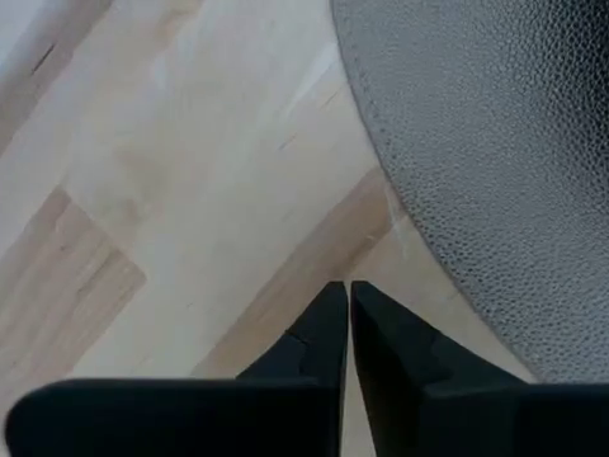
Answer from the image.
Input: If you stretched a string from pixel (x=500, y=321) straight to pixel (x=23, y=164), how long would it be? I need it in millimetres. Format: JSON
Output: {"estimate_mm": 157}
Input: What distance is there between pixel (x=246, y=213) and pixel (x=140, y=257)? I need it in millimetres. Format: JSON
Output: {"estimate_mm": 38}
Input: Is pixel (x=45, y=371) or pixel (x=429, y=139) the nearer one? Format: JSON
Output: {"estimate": "pixel (x=429, y=139)"}
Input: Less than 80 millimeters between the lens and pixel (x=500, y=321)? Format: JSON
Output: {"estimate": false}
